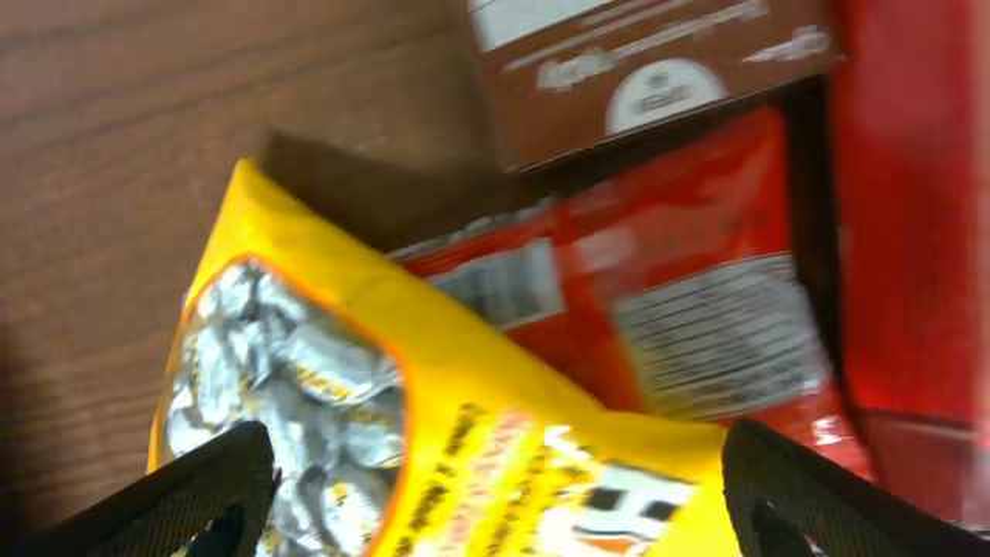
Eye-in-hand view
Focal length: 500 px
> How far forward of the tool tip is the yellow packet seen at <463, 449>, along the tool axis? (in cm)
About 0.9 centimeters.
